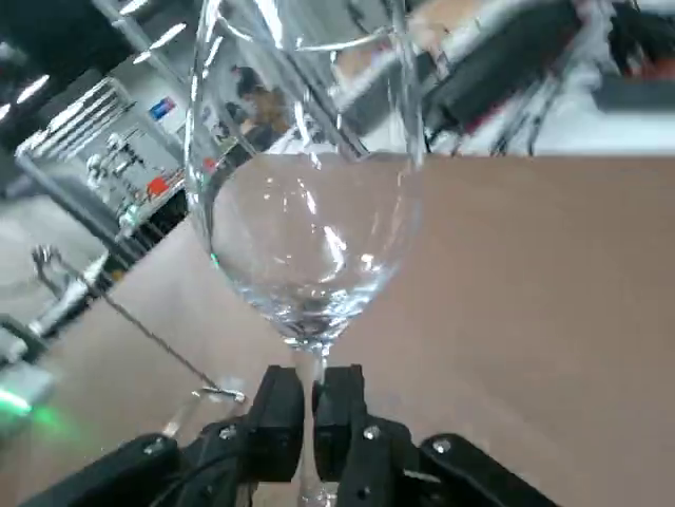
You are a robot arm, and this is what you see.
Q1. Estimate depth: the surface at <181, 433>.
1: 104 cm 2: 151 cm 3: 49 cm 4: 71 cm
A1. 3: 49 cm

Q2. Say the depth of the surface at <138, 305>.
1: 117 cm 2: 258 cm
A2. 1: 117 cm

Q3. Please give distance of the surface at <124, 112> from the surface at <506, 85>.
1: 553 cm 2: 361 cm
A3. 1: 553 cm

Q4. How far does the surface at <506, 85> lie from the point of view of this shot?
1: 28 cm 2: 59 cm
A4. 2: 59 cm

